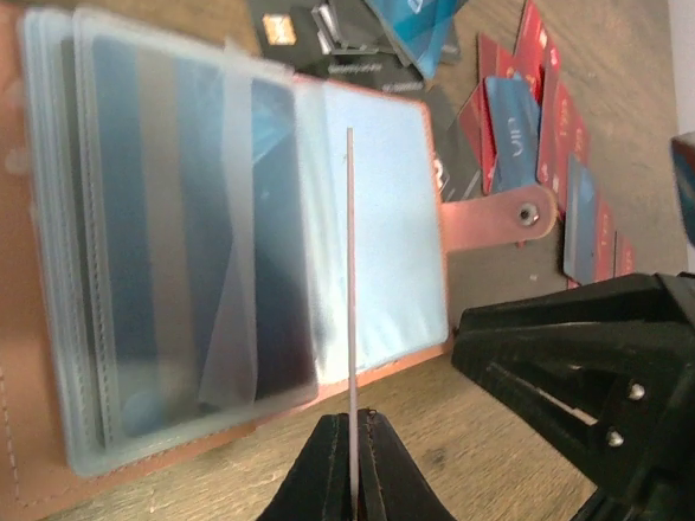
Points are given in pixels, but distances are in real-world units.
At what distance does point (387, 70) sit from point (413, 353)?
11.2 cm

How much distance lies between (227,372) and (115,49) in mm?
77

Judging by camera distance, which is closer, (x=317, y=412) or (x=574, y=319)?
(x=317, y=412)

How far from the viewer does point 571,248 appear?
1.008 ft

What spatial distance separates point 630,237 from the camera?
1.360 feet

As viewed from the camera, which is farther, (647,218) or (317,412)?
(647,218)

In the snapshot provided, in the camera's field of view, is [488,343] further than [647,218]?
No

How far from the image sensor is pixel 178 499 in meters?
0.116

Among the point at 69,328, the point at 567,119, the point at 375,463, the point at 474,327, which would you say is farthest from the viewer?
the point at 567,119

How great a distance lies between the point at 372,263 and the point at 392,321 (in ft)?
0.074

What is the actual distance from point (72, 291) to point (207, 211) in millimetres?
34

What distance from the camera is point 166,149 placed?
4.15 inches

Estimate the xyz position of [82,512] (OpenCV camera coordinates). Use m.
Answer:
(-0.059, 0.056, 0.101)

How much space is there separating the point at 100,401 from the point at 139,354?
1.2 cm

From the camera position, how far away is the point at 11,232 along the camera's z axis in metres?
0.096

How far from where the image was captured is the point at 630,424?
154 millimetres

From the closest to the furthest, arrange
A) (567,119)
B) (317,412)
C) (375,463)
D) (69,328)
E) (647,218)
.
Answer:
1. (375,463)
2. (69,328)
3. (317,412)
4. (567,119)
5. (647,218)

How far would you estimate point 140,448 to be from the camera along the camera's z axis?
3.83 inches

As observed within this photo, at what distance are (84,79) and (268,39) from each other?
0.222 ft

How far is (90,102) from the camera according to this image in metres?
0.095

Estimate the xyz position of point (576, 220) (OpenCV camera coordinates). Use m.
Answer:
(0.156, -0.027, 0.315)

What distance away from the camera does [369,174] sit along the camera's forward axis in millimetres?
159

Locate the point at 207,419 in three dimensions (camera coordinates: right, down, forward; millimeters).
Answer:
(-33, 38, 109)
